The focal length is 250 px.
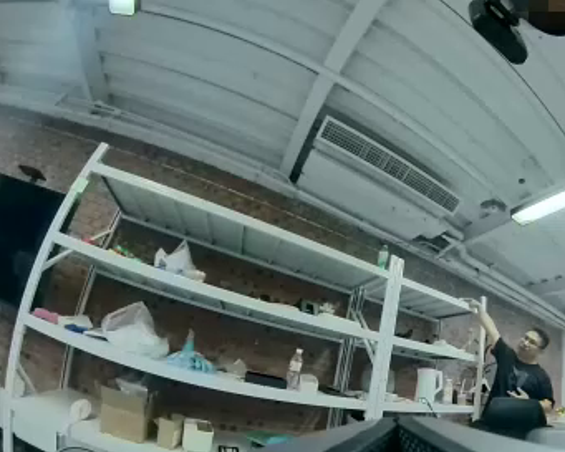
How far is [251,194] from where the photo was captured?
2.171 m

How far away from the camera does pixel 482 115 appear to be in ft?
4.016

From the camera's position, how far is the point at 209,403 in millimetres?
1480

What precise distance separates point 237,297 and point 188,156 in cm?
145.5

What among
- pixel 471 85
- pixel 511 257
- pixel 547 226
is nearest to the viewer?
pixel 471 85

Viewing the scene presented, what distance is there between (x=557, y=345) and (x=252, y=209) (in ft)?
16.168

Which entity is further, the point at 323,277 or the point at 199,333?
the point at 323,277

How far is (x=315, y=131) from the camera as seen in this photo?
6.222 ft

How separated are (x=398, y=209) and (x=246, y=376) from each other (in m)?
1.585

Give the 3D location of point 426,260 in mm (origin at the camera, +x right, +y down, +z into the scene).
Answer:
(1427, 311, 2221)

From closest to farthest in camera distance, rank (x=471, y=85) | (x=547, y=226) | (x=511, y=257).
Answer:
1. (x=471, y=85)
2. (x=547, y=226)
3. (x=511, y=257)

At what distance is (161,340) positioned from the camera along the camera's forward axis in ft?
4.179

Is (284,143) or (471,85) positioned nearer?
(471,85)

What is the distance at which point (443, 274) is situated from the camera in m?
2.198

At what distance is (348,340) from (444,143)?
5.373ft

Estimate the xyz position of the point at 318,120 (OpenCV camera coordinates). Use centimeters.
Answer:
(23.0, -79.2, 188.4)

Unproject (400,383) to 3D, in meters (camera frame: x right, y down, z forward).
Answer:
(0.910, 1.323, 1.657)

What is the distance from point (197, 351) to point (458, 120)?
229.8 cm

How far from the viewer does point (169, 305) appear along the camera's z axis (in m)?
1.725

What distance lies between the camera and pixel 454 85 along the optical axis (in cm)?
120.3

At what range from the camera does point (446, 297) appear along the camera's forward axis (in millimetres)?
1426

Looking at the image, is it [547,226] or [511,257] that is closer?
[547,226]

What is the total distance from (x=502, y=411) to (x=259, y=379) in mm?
1283
